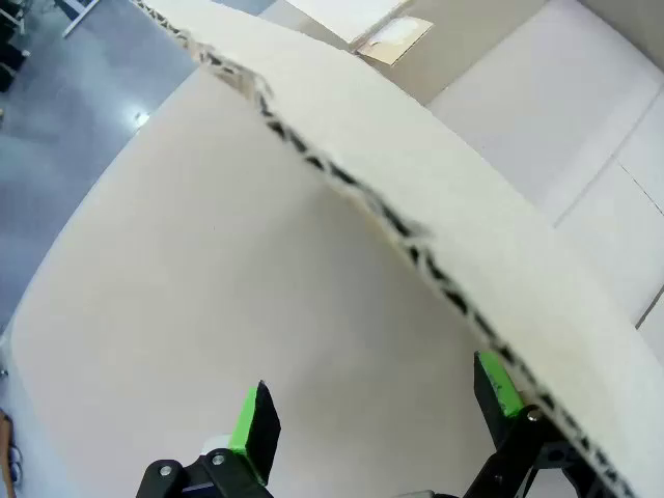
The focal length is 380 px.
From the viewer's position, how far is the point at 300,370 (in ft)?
0.827

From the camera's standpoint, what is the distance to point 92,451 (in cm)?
29.1

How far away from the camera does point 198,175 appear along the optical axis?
29.2cm

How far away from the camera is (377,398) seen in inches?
9.35

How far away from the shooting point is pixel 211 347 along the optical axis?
271 mm

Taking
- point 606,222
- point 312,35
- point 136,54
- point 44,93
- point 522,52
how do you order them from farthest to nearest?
point 44,93 → point 136,54 → point 312,35 → point 522,52 → point 606,222

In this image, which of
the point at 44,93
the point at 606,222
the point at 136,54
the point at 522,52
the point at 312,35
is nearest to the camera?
the point at 606,222

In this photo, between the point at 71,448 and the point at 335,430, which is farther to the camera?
the point at 71,448

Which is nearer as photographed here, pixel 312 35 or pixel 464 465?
pixel 464 465

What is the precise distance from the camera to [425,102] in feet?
0.835

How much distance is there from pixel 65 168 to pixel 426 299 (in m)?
1.967

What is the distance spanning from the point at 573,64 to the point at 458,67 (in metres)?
0.100

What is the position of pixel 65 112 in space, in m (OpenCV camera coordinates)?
(-1.471, -0.784, 1.611)

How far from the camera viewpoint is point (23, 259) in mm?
1557

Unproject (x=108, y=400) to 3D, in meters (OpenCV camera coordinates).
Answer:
(-0.209, 0.138, 0.291)

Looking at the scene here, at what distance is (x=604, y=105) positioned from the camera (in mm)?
220

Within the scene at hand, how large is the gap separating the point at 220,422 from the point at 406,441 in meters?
0.140

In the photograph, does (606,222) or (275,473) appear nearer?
(606,222)

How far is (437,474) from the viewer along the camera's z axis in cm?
22.0

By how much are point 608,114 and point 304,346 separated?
0.953 feet

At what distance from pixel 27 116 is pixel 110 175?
2.401 m

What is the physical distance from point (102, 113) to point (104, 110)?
0.018 metres

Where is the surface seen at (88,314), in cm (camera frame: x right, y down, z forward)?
(-23.4, 5.9, 30.7)
